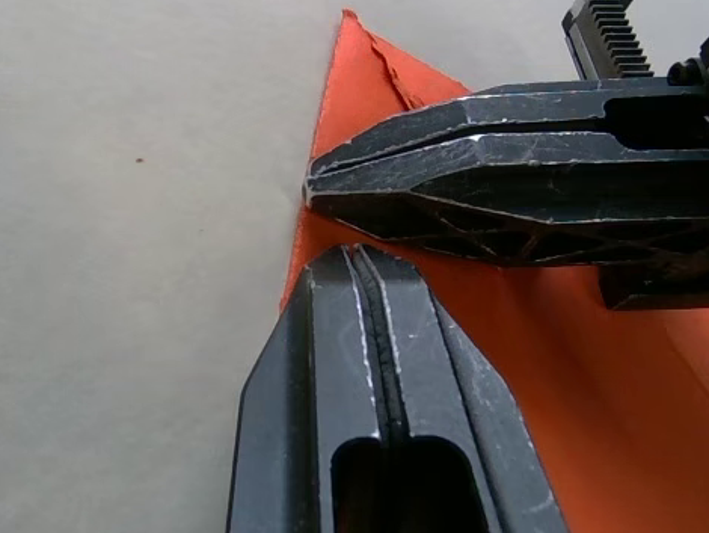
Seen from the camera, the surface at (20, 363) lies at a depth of 7.8 cm.
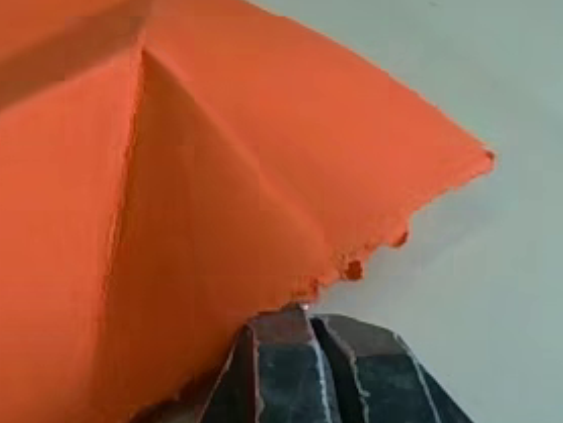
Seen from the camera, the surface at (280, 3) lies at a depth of 14.5 cm.
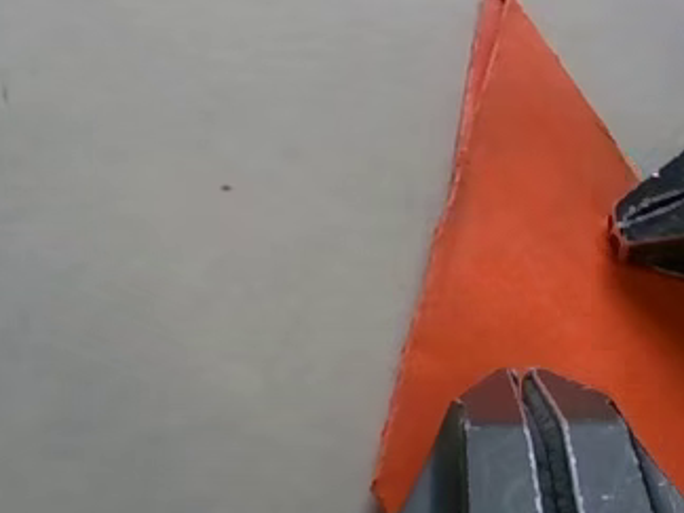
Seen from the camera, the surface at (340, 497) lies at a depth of 9.2 cm.
